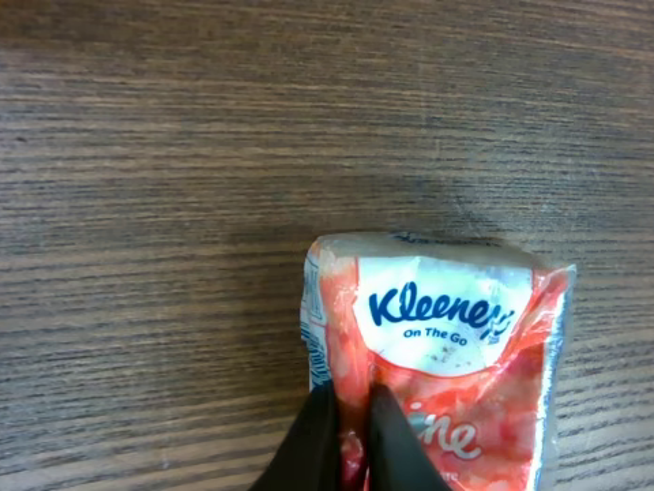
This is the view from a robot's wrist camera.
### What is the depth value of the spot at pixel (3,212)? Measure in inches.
about 3.4 in

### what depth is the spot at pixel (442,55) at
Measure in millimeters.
about 99 mm

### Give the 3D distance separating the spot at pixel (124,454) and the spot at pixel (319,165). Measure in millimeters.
about 78 mm

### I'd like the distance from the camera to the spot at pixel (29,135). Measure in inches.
about 3.4 in

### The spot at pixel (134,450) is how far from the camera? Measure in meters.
about 0.102 m

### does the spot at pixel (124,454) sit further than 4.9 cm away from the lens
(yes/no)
yes

